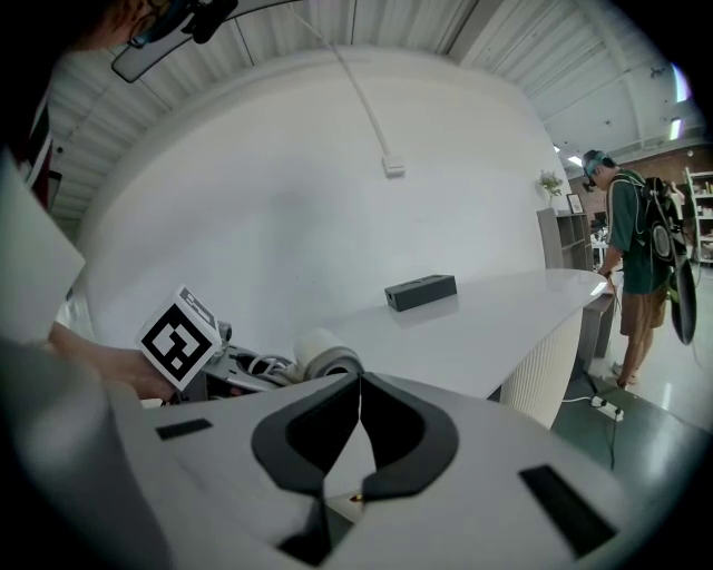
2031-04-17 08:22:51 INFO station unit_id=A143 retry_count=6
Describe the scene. A gripper with dark jaws points toward a glossy white table against a white wall, with a dark rectangular box on the tabletop. On the left, a person's arm is near a black-and-white square marker and some cables. On the right, a person in a green shirt and tan shorts stands wearing a backpack-like rig.
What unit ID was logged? The logged unit ID is A143.
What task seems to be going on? Someone seems to be using a gripper at a white table with a dark box on it, but the exact task isn't clear.
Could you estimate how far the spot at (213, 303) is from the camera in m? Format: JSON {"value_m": 0.628}
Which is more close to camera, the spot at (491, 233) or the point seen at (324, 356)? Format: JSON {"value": "point seen at (324, 356)"}
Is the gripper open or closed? Closed, with the tips touching
